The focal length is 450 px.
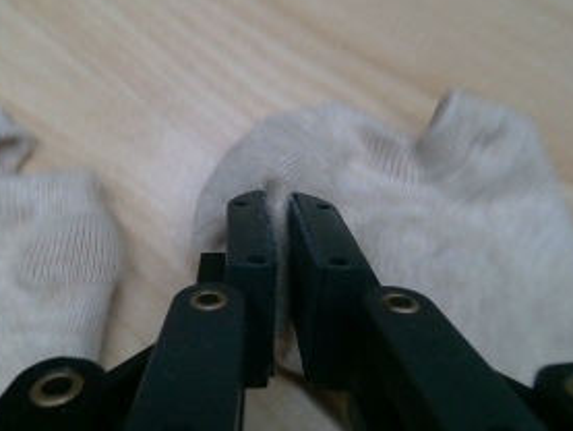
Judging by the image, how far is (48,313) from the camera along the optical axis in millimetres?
94

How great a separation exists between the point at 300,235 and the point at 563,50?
0.499 ft

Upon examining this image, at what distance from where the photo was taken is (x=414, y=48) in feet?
0.55

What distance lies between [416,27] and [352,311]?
13.5 cm

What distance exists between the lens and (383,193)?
11.6 centimetres

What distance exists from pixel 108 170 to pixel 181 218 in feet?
0.09

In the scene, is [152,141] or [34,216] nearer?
[34,216]

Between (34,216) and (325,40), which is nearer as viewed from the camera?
(34,216)

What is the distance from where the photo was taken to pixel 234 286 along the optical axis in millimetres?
75

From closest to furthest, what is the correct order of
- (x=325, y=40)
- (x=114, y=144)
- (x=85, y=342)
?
(x=85, y=342) < (x=114, y=144) < (x=325, y=40)

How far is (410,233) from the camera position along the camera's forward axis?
109mm

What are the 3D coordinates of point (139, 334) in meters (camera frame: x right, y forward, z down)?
(-0.035, 0.103, 0.028)

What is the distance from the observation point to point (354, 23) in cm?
16.9

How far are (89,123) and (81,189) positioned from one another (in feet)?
0.09

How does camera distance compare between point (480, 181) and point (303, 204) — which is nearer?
point (303, 204)

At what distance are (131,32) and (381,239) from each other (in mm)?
111

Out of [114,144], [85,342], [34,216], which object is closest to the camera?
[85,342]

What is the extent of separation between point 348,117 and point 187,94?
51mm

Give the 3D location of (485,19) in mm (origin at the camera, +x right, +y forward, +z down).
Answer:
(76, 182, -76)

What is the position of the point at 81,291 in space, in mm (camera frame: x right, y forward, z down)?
(-46, 98, 17)

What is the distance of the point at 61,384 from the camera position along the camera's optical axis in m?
0.06

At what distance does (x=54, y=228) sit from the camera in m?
0.10

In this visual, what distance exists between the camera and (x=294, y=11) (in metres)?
0.17
